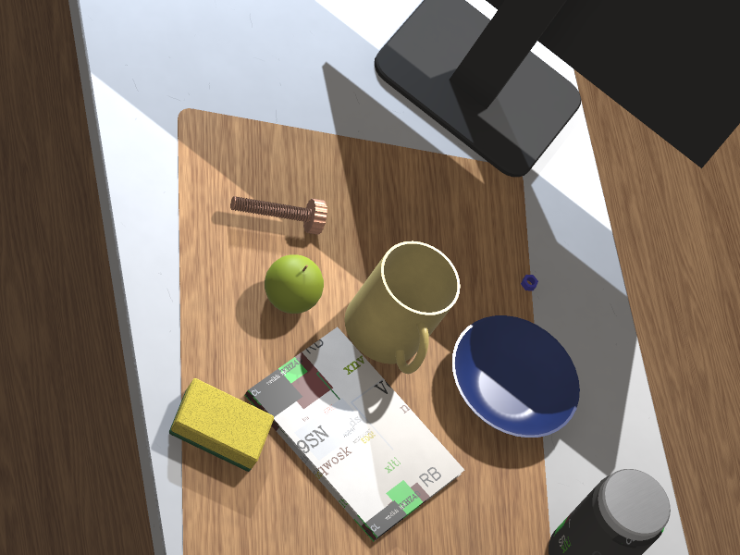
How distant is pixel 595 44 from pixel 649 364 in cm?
98.0

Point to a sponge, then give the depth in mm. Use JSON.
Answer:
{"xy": [221, 425], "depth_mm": 3488}

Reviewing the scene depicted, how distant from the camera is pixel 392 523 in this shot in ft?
11.56

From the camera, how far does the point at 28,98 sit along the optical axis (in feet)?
14.68

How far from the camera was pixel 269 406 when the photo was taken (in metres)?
3.54

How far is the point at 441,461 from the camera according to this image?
358.7 centimetres

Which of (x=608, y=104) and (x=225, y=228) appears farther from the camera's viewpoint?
(x=608, y=104)

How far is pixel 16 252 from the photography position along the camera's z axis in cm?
434.4

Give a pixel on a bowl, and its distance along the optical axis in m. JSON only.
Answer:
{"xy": [515, 376], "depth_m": 3.688}

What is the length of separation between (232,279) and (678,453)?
3.728 feet

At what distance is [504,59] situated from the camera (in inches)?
149.27

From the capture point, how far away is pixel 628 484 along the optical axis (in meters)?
3.50

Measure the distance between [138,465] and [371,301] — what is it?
0.76 metres

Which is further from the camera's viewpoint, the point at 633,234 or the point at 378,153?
the point at 633,234

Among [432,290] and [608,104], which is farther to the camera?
[608,104]

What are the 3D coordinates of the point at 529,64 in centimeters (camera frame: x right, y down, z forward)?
(18.6, -24.9, 391.7)

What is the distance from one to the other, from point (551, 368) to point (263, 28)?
20.20 inches

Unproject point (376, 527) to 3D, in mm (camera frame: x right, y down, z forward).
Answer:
(6, 262, 3514)

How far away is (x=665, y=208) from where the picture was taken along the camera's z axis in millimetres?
4787
